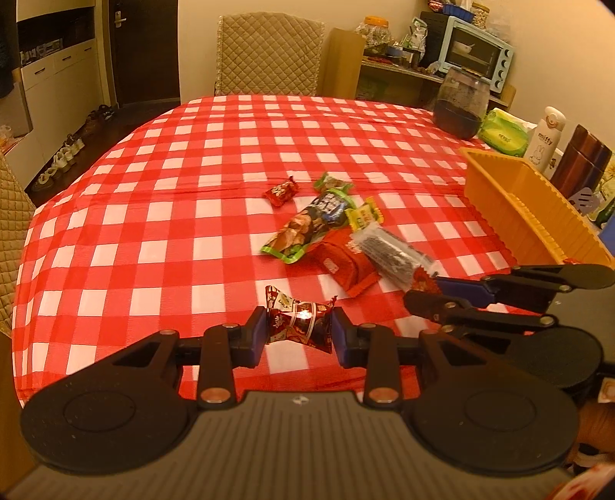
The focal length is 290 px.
Please determine how far apart the surface at (158,157) and the surface at (93,212) are. (in mm) A rough figure will do. Reply in plain English.
The vector from the surface at (158,157) to the surface at (93,212) has a length of 133 millimeters.
Depth reading at the surface at (158,157) (mm)? A rough figure will do. Reply in plain English.
The surface at (158,157) has a depth from the camera of 363 millimeters.
Tell me the distance from the viewpoint to the surface at (243,381). (in mm) A rough figure will do. Reply in plain English.
The surface at (243,381) has a depth from the camera of 178 millimeters.
ok so the surface at (393,357) and the surface at (255,152), which one is further away from the camera in this shot
Reply in plain English.
Comparing how far the surface at (393,357) and the surface at (255,152) are from the camera, the farther is the surface at (255,152).
